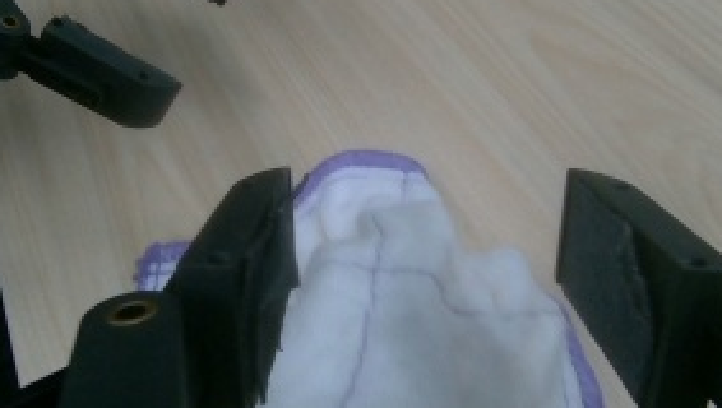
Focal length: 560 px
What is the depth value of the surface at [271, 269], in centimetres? about 8.3 centimetres
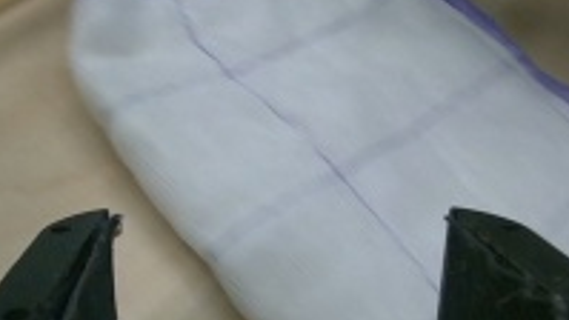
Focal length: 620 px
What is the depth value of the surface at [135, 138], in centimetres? about 16.6 centimetres
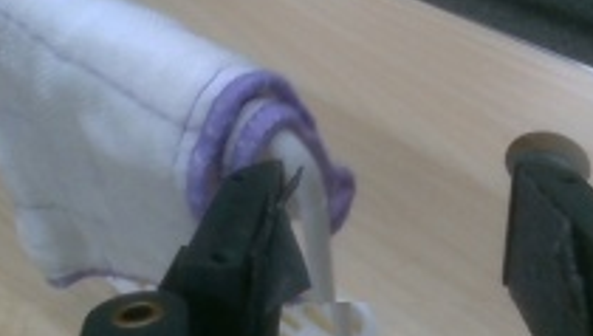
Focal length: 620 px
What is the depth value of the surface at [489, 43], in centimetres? about 42.3 centimetres
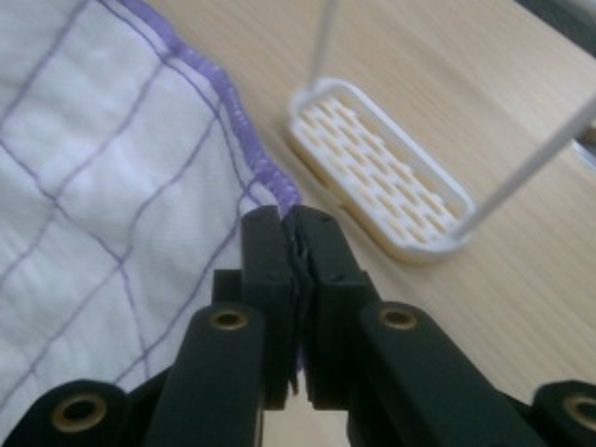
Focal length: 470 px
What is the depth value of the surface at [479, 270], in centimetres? about 34.5 centimetres
